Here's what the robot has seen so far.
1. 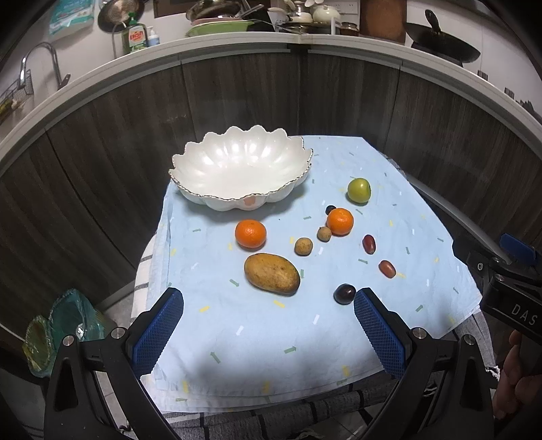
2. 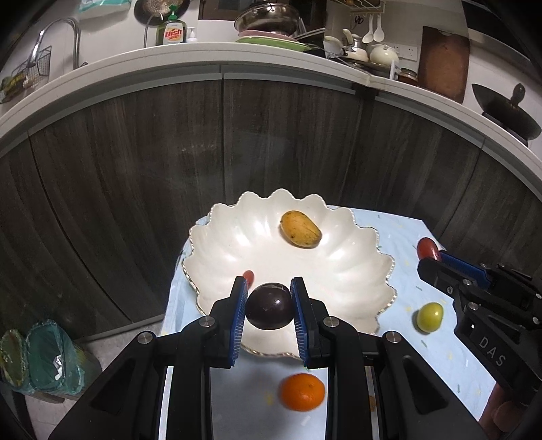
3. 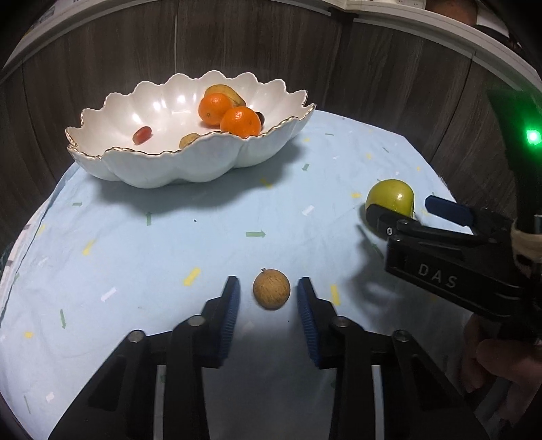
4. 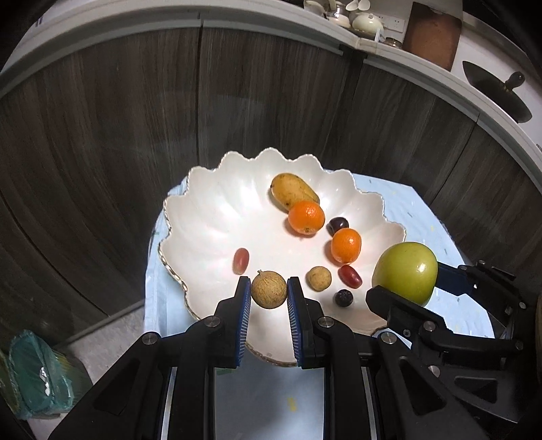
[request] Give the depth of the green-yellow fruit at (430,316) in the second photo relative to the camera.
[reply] about 0.215 m
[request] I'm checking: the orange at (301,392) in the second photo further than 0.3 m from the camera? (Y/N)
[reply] N
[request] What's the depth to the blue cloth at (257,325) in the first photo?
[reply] about 0.237 m
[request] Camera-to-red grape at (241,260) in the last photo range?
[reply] about 0.221 m
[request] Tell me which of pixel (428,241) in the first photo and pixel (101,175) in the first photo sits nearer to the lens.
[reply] pixel (428,241) in the first photo
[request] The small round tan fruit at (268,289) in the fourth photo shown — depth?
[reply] about 0.108 m
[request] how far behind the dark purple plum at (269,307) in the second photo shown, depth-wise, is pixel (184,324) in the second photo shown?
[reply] about 0.134 m
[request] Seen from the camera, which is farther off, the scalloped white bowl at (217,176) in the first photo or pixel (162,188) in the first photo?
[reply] pixel (162,188) in the first photo
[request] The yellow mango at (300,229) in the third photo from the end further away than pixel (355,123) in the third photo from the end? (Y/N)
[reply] N
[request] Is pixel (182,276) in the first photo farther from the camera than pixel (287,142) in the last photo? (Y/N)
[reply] N
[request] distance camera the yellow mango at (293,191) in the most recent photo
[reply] about 0.280 m
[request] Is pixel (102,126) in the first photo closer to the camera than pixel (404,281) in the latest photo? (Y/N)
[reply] N
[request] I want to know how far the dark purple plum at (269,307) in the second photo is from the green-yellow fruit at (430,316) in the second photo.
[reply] about 0.279 m
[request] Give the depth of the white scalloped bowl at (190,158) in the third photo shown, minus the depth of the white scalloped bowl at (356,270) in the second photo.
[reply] -0.184 m
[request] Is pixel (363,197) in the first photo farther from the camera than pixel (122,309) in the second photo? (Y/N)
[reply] N
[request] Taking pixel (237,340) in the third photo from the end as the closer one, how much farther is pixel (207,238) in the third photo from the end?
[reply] about 0.212 m
